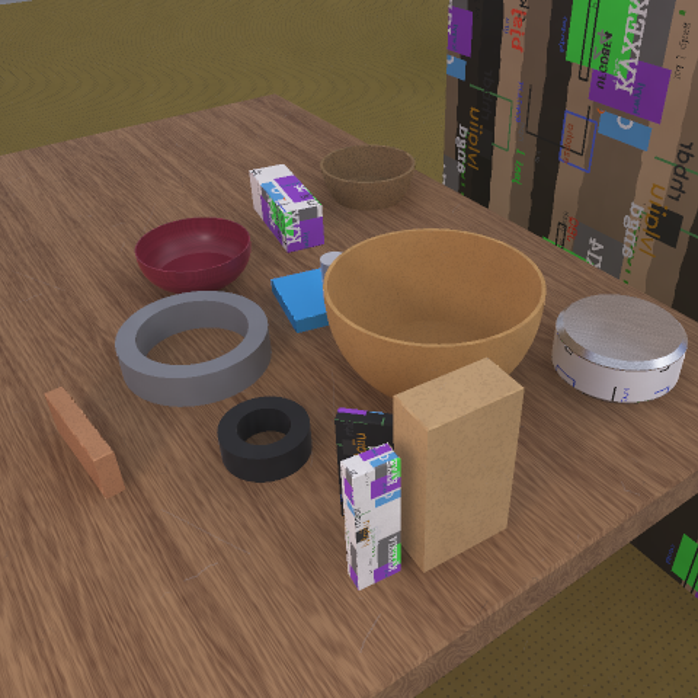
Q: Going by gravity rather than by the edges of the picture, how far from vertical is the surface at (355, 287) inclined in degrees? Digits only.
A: 14
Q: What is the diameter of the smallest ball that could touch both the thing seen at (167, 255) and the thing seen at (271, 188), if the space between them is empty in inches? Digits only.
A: 1.4
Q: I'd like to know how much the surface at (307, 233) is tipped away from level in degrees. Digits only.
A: 90
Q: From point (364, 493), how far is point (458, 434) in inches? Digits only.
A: 2.0
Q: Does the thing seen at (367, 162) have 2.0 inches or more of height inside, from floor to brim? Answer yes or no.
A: No
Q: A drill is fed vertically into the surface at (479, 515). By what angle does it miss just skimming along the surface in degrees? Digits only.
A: 0
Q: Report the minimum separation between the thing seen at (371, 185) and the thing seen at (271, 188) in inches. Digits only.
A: 1.2
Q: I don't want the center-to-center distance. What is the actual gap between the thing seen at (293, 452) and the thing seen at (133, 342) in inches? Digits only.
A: 1.2
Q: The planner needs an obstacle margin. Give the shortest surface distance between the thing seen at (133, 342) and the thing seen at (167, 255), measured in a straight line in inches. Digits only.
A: 0.4
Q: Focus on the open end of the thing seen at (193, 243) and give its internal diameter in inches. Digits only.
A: 3.4
